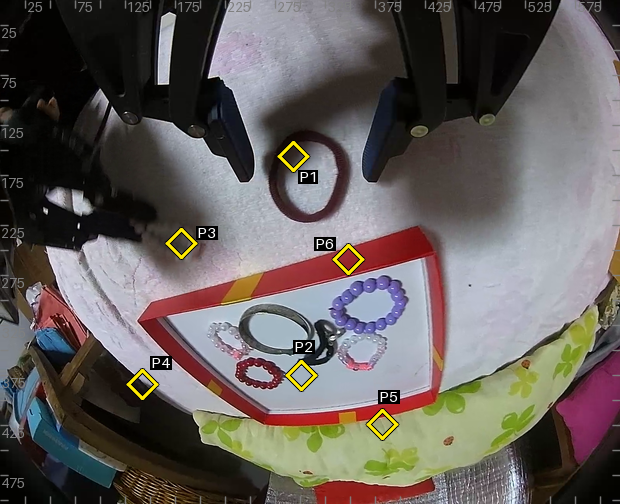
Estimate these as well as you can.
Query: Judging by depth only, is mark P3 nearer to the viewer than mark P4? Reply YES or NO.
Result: YES.
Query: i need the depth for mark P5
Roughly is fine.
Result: ~11 in.
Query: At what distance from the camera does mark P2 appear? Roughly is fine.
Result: ~9 in.
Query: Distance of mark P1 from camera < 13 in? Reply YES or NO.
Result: YES.
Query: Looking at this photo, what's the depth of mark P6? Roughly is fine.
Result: ~6 in.
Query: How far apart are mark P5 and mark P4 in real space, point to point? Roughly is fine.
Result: ~33 in.
